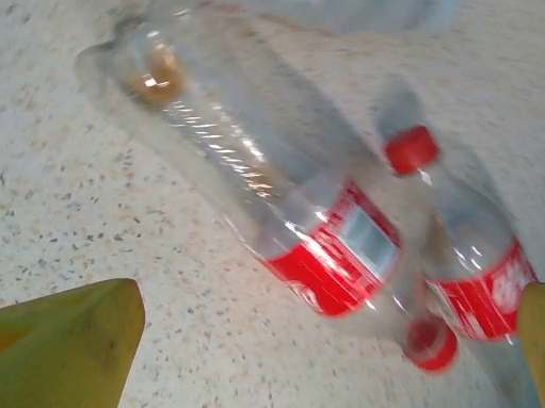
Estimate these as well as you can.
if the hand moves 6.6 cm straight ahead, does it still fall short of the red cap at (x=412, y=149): yes
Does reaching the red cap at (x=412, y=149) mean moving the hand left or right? right
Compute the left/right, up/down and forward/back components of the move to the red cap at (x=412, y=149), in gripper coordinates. right 4.6 cm, down 3.1 cm, forward 14.0 cm
